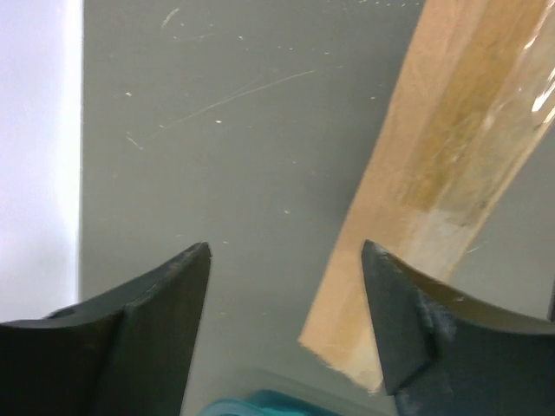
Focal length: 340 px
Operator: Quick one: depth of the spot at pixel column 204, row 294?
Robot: 140 millimetres
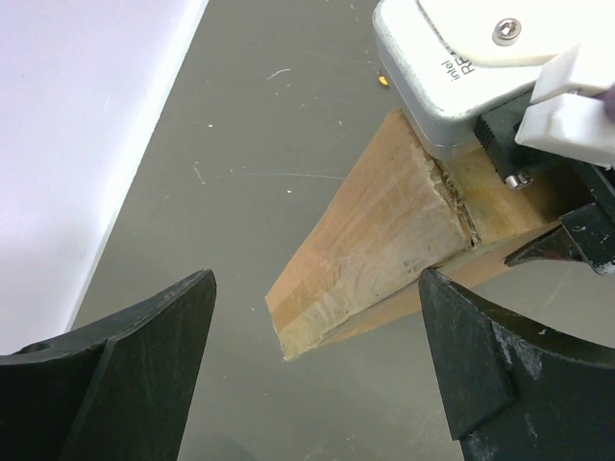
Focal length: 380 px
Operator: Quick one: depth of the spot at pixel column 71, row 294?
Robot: 683 millimetres
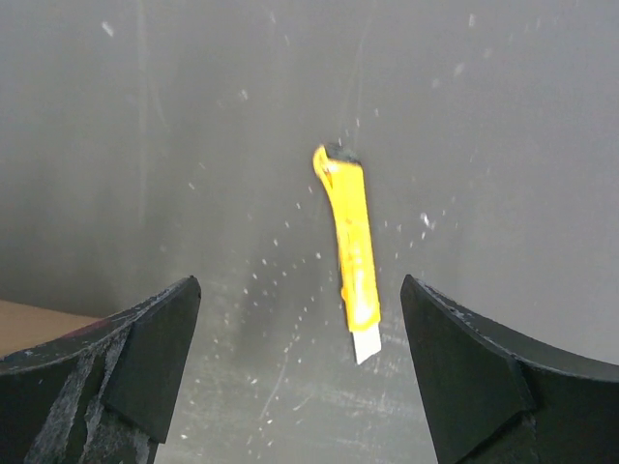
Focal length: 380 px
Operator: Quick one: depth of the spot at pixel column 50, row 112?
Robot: 270 millimetres
